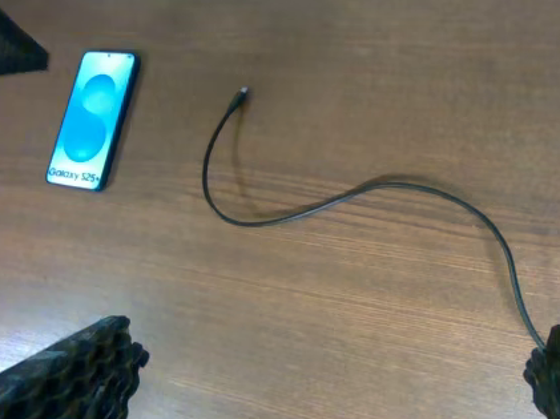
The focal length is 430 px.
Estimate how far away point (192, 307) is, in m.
0.410
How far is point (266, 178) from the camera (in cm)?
42.3
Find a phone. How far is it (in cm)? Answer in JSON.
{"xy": [92, 125], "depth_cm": 47.4}
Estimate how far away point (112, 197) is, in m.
0.456
